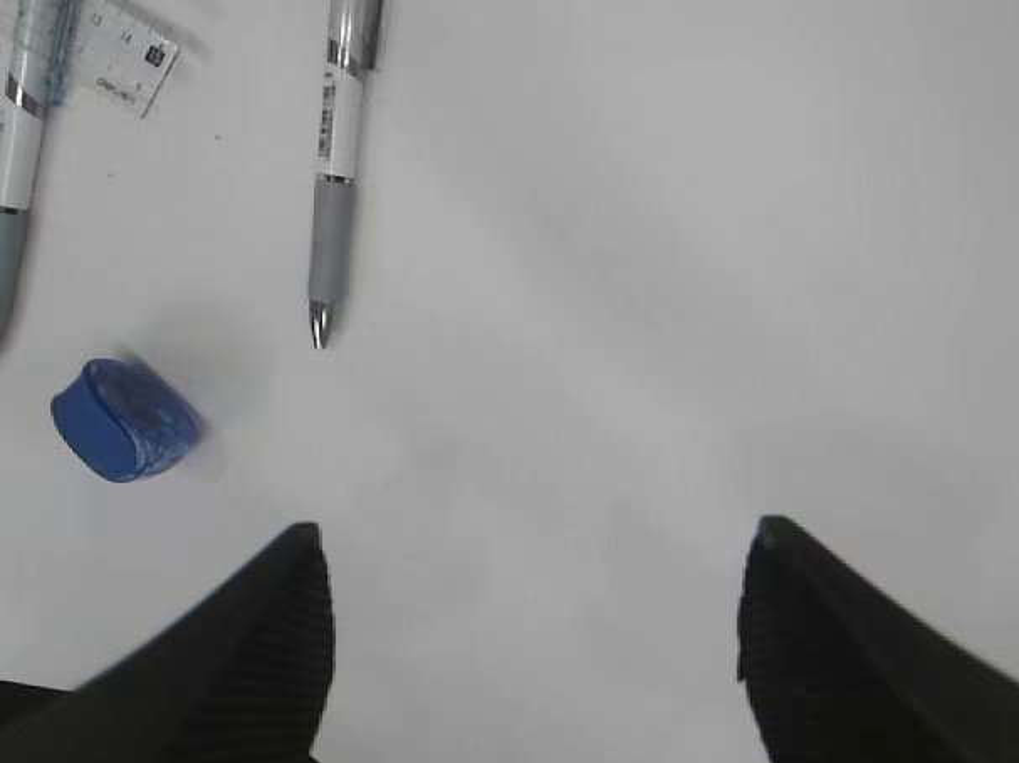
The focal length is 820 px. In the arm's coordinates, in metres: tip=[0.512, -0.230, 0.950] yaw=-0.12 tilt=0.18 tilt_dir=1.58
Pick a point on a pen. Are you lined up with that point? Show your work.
Pen: pixel (333, 250)
Where the gripper would land: (534, 329)
Error right in the image ≈ -0.065 m
Error up in the image ≈ 0.026 m
Image right, in the arm's axes = (cos(yaw), sin(yaw)) = (cos(-0.12), sin(-0.12)) = (0.993, -0.120)
Image up, in the arm's axes = (-sin(yaw), cos(yaw)) = (0.120, 0.993)
Move = error right · image right + error up · image up = -0.065 · (0.993, -0.120) + 0.026 · (0.120, 0.993) = (-0.061, 0.034) m
Goal = tip + move = (0.512, -0.230) + (-0.061, 0.034) = (0.451, -0.196) m
Distance to move = √((-0.061)² + 0.034²) = 0.070 m
Lined up (within 0.02 m)? 0.070 ≥ 0.02, so no
